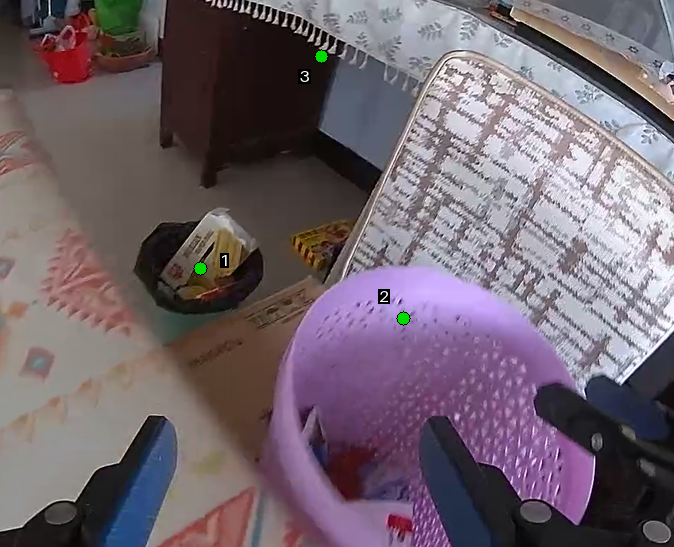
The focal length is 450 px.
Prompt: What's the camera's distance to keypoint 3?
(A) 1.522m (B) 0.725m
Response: A

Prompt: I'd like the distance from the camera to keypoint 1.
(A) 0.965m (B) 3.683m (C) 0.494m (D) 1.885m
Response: A

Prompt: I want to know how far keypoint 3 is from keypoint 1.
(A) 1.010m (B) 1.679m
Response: A

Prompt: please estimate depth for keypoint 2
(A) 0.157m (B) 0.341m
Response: B

